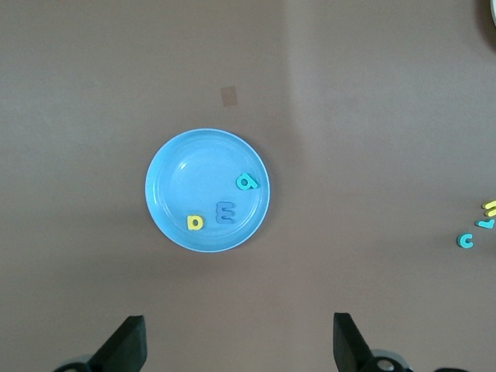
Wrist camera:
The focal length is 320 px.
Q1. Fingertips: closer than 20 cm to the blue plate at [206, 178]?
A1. no

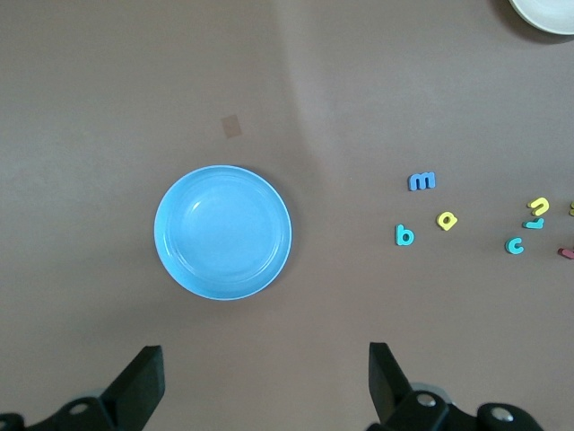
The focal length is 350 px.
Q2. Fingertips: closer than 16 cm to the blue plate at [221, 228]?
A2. no

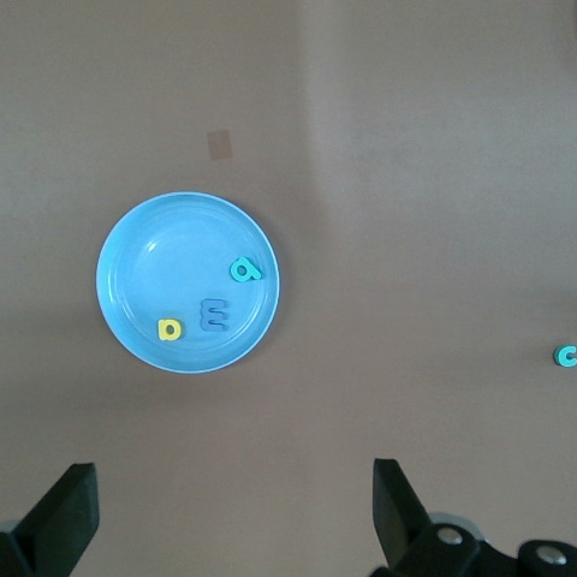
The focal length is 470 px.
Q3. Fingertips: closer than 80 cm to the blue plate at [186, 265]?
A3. yes

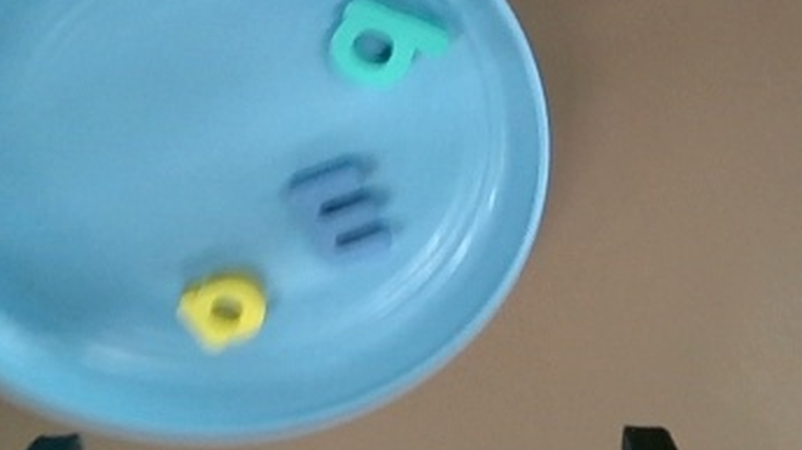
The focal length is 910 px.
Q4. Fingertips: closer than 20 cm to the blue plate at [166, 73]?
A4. yes

